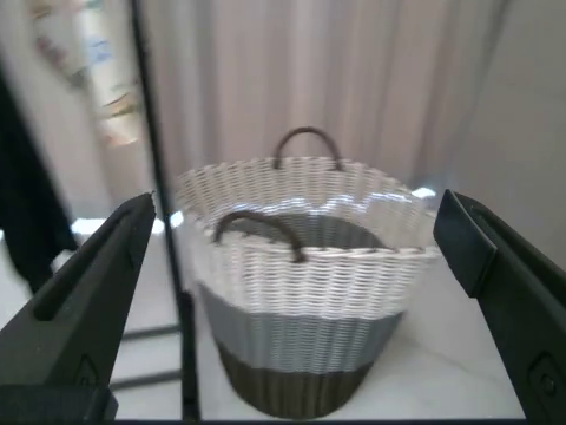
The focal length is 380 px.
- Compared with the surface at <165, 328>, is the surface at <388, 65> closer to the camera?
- no
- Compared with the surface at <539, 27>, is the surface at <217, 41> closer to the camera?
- no
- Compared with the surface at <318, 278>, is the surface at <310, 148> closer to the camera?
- no
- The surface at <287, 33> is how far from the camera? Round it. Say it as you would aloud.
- four feet
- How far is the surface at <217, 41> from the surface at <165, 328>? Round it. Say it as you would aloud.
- three feet
